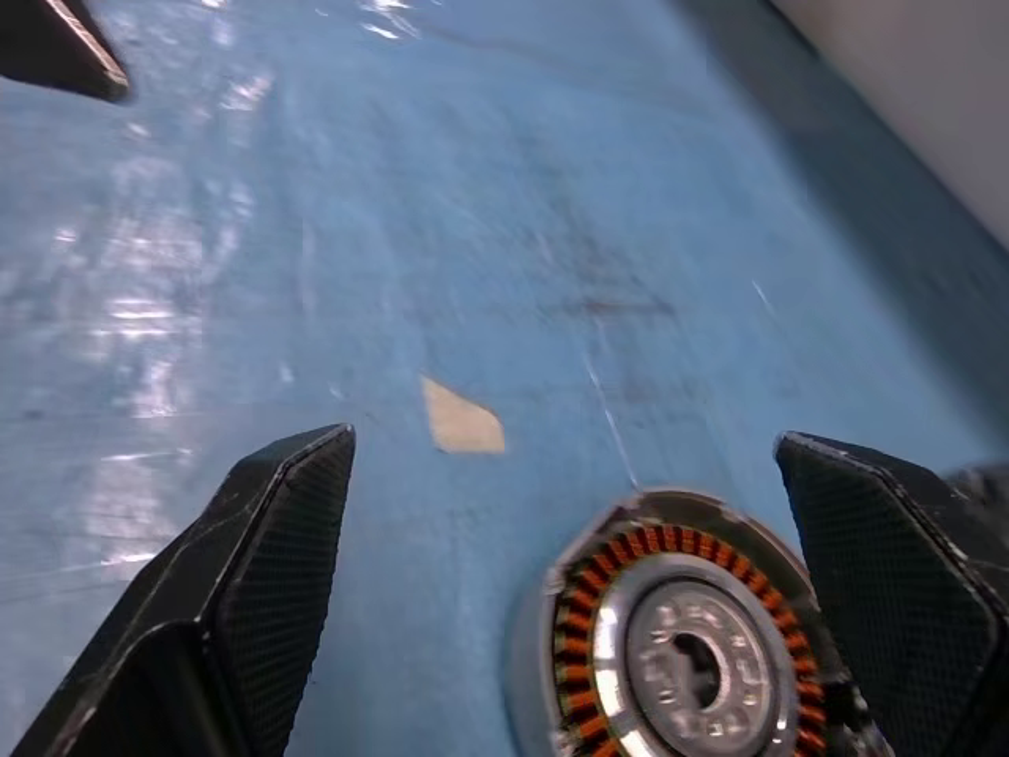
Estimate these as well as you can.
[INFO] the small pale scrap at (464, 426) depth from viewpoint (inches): 8.0
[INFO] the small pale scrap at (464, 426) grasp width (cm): 2.8
